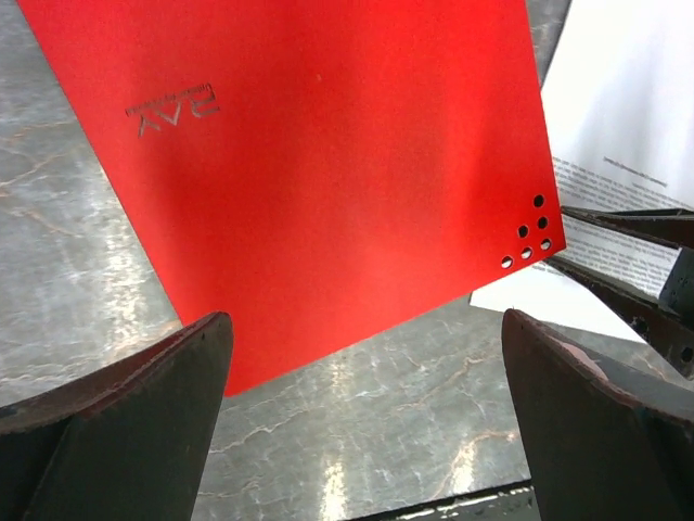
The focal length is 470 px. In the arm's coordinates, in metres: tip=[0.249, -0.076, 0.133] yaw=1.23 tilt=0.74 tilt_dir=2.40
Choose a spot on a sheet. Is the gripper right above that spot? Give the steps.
Sheet: pixel (662, 73)
Going straight down, the gripper lands at: (296, 254)
Offset right in the image ≈ 0.263 m
Offset up in the image ≈ 0.108 m
Image right, in the arm's axes = (cos(yaw), sin(yaw)) = (cos(1.23), sin(1.23)) = (0.334, 0.942)
Image up, in the arm's axes = (-sin(yaw), cos(yaw)) = (-0.942, 0.334)
Move = offset right * image right + offset up * image up = 0.263 * (0.334, 0.942) + 0.108 * (-0.942, 0.334) = (-0.014, 0.284) m
Goal = tip + move = (0.249, -0.076) + (-0.014, 0.284) = (0.235, 0.208) m
Length of the move = sqrt((-0.014)^2 + 0.284^2) = 0.284 m
Lined up (within 0.02 m)? 0.284 >= 0.02, so no
